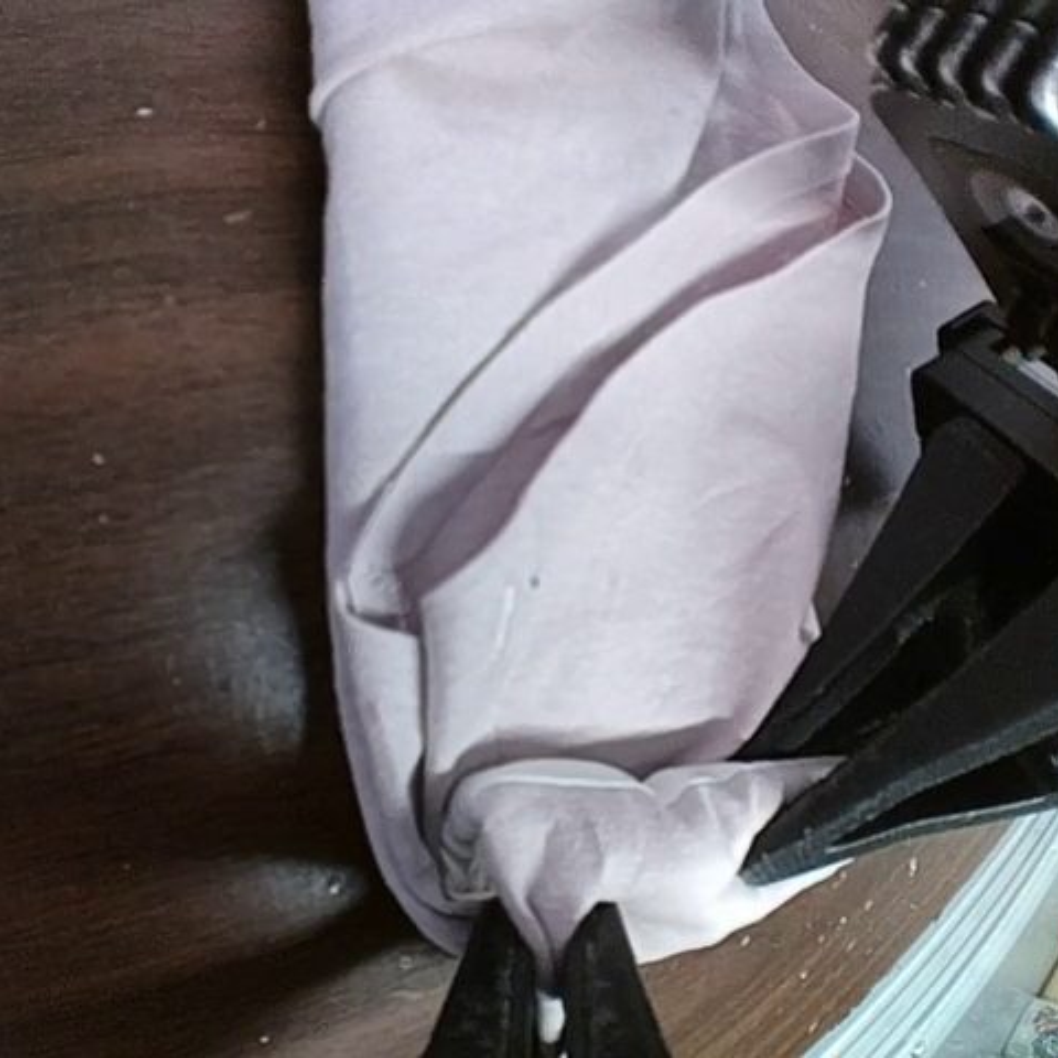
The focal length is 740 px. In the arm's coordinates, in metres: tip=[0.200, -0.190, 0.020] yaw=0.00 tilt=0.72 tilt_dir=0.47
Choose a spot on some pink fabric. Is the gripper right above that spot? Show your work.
Pink fabric: at (607, 219)
Spot straight below the gripper: (488, 881)
Gap right in the picture: about 0.016 m
Gap up in the picture: about 0.097 m
Picture right, in the arm's axes = (cos(yaw), sin(yaw)) = (cos(0.00), sin(0.00)) = (1.000, 0.000)
Picture up, in the arm's axes = (-sin(yaw), cos(yaw)) = (0.000, 1.000)
Move = gap right * picture right + gap up * picture up = 0.016 * (1.000, 0.000) + 0.097 * (0.000, 1.000) = (0.016, 0.097) m
Target = tip + move = (0.200, -0.190) + (0.016, 0.097) = (0.216, -0.093) m
Distance to move = sqrt(0.016^2 + 0.097^2) = 0.098 m
Lined up (within 0.02 m)? 0.098 >= 0.02, so no
